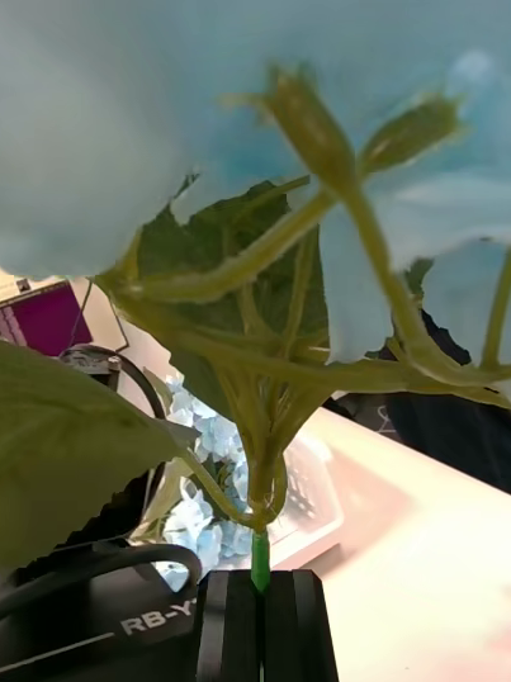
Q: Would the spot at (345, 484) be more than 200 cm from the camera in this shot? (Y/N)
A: N.
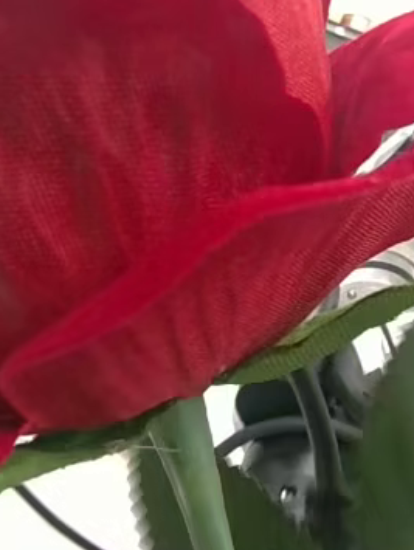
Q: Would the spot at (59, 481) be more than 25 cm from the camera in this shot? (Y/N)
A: Y.
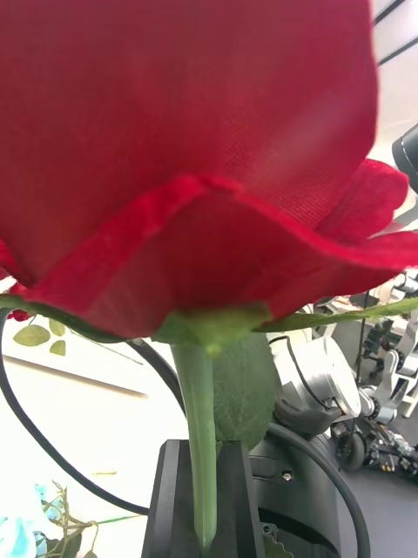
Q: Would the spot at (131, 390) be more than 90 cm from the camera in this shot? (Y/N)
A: N.
